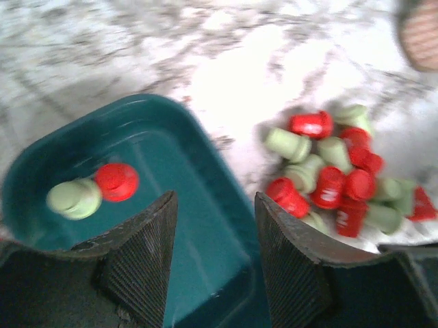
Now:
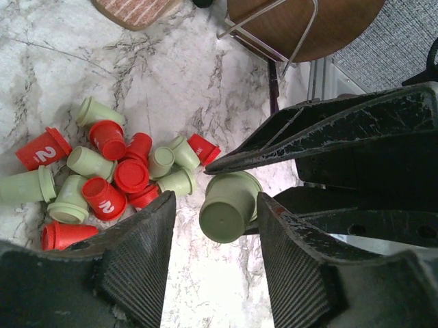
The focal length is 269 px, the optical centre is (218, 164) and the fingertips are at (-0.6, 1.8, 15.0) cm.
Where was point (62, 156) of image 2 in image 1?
[317, 137]
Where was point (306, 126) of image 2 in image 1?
out of view
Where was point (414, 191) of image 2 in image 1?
out of view
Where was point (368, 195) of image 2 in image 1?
out of view
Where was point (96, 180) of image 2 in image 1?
[336, 171]
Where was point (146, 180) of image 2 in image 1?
[368, 196]
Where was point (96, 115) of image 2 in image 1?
[358, 123]
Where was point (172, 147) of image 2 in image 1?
[399, 185]
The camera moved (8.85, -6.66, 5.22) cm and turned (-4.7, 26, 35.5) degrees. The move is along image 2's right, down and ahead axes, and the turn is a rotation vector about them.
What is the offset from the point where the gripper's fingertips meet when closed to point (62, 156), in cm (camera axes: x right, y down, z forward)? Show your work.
In image 1: (317, 137)
Lens distortion: small
With the camera's turn undone = (317, 137) rotated by (4.7, -26, -35.5) degrees = (159, 102)
Shift in x = 159 - 62 = 97 px
Pixels from centre = 159 - 218 = -59 px
Depth = (focal length * move right - pixels from centre * move ahead) / shift = (269 * 8.85 - (-59) * 5.22) / 97 = (2380.65 - (-307.98)) / 97 = 2688.63 / 97 = 27.7 cm
Right of the camera ~ -16.3 cm
Down from the camera ~ -0.9 cm
Offset = (right, down, depth) - fingertips = (-16.3, -0.9, 27.7) - (-0.6, 1.8, 15.0) = (-15.7, -2.7, 12.7) cm
Would the fingertips close on that exact spot? no
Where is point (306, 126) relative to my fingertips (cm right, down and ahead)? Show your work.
In image 1: out of view, so can't triangulate
Depth ~ 17.9 cm
Right of the camera = (x - centre x) * depth / focal length = (306 - 218) * 17.9 / 269 = 5.9 cm
Down from the camera = (y - centre y) * depth / focal length = (126 - 164) * 17.9 / 269 = -2.5 cm
Offset = (right, down, depth) - fingertips = (5.9, -2.5, 17.9) - (-0.6, 1.8, 15.0) = (6.5, -4.3, 2.9) cm
Would the fingertips close on that exact spot? no
